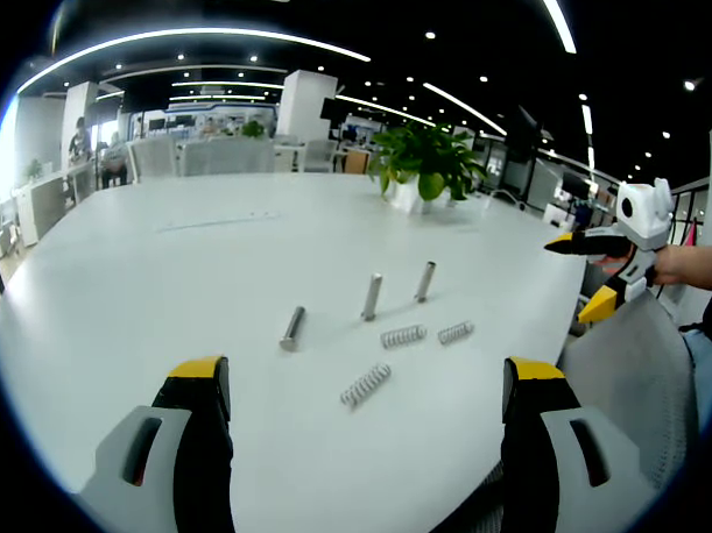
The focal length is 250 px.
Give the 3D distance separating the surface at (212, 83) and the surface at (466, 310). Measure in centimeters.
634.8 cm
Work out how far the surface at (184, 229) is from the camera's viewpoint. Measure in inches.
15.9 in
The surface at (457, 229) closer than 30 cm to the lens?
No
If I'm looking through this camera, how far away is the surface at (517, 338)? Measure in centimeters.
27.6 cm
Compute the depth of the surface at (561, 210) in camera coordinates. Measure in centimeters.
361.0 cm
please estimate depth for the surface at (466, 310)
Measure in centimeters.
32.3 cm
